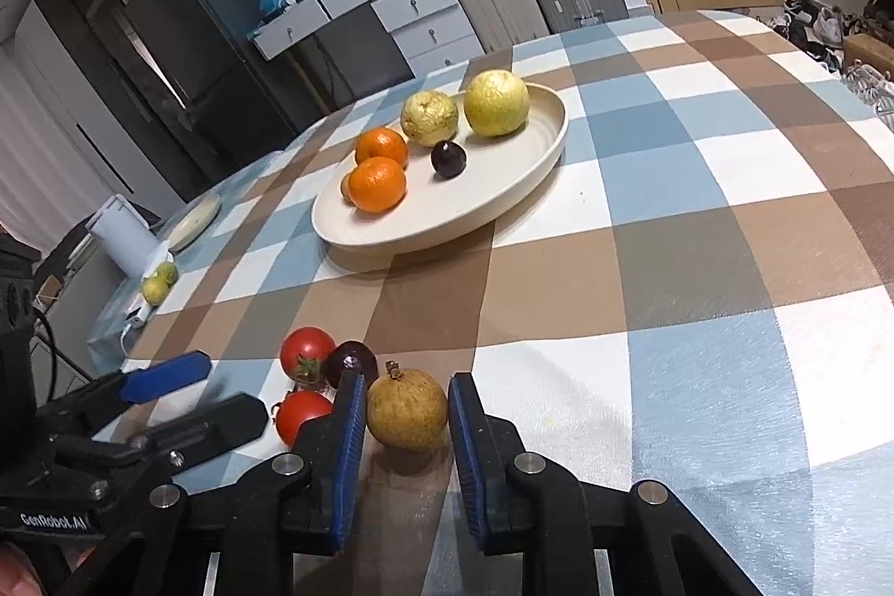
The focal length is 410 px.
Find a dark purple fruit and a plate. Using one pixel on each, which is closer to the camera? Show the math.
Dark purple fruit: pixel (350, 356), depth ≈ 18.2 cm
Plate: pixel (205, 209), depth ≈ 94.0 cm
Compare the depths: 18.2 < 94.0
Closer to the camera: dark purple fruit
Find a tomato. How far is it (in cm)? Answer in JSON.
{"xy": [298, 408], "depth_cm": 16.7}
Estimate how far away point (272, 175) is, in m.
0.551
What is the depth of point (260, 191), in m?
0.523
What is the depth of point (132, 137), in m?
2.375
